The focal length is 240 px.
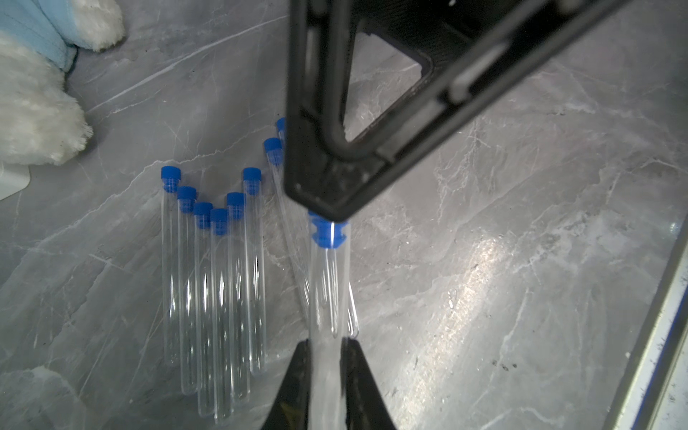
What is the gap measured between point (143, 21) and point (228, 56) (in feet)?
0.387

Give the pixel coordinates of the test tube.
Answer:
(328, 268)

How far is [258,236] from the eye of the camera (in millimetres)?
212

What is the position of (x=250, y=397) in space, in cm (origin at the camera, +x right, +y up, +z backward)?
(-6.8, -13.5, -18.9)

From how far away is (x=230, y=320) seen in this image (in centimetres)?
20.1

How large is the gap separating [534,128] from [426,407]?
0.764ft

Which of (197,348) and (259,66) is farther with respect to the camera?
(259,66)

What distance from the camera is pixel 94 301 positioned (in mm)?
213

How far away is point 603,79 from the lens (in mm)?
212

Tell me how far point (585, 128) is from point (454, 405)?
0.240 metres

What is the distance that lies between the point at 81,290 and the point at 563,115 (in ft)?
1.484

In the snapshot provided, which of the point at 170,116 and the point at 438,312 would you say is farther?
the point at 170,116

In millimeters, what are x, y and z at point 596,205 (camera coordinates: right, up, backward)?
(211, 8, -195)

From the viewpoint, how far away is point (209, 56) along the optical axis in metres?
0.254

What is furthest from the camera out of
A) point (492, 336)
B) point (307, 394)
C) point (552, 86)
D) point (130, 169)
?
point (130, 169)

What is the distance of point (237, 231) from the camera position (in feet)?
0.705

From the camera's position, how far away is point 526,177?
0.203m

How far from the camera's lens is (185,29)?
10.36 inches
